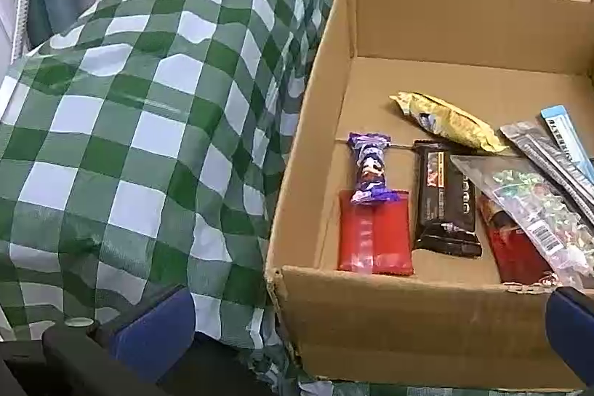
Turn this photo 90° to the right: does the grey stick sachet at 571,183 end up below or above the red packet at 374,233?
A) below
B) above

A) below

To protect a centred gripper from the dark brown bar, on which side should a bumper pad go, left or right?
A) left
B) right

B) right

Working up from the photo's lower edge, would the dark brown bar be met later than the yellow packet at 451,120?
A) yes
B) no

B) no

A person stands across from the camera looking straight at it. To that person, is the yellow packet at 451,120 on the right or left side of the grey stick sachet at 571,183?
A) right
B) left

A) right

